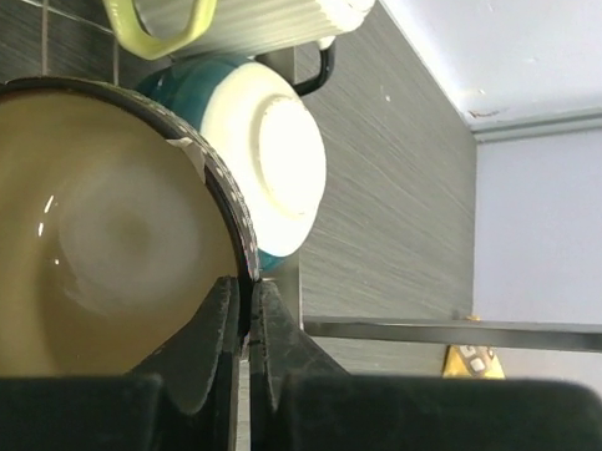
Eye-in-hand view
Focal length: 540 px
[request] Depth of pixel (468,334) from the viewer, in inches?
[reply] 10.6 inches
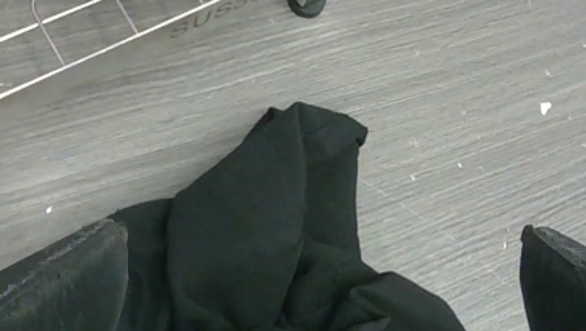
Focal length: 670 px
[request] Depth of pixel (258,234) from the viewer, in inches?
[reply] 12.2 inches
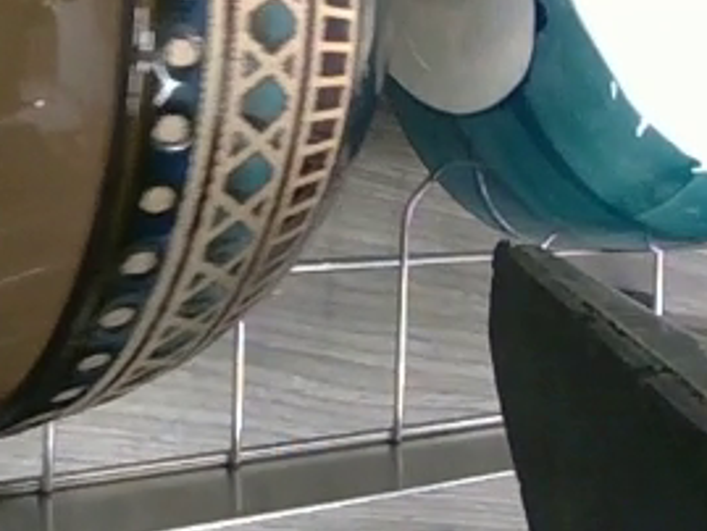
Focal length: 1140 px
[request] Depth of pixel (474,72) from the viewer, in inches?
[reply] 8.3 inches
